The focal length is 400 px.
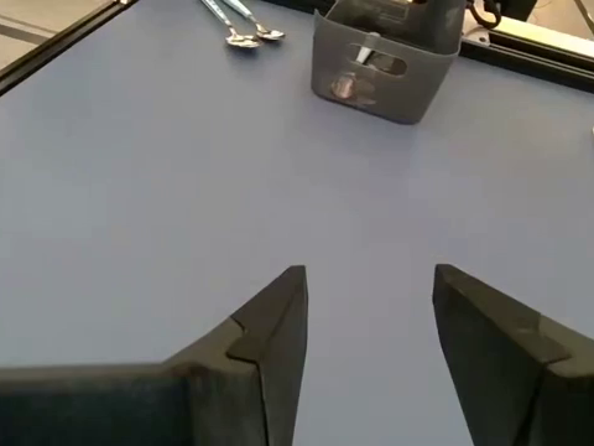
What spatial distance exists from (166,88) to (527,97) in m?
0.417

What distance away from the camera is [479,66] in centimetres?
51.1

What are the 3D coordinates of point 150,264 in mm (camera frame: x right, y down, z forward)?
(-96, 27, 276)

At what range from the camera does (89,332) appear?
0.803 feet

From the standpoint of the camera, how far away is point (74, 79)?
15.28 inches

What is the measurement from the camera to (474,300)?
0.080 meters

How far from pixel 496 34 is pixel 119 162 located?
500 mm

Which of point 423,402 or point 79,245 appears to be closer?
point 423,402

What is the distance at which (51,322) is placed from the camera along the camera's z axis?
24.6 cm

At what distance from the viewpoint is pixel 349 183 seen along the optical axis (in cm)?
34.4

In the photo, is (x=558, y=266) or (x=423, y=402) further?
(x=558, y=266)

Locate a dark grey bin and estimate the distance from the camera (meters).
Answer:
[385, 74], 0.365 meters

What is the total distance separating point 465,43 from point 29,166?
1.640ft

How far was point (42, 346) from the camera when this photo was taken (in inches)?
9.35

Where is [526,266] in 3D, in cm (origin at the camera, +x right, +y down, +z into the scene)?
(18.4, 3.5, 30.9)

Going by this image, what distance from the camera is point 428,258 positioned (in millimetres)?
304

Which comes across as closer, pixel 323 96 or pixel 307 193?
pixel 307 193

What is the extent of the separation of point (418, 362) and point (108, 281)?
20.4cm
